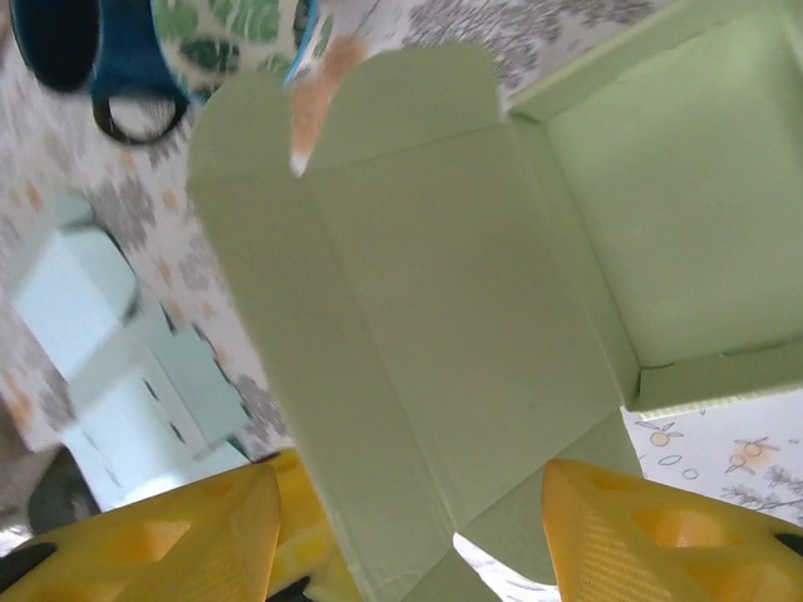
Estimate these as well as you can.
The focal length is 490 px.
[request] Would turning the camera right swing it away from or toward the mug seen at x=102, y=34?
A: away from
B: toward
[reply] A
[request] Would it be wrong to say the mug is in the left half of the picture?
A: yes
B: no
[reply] B
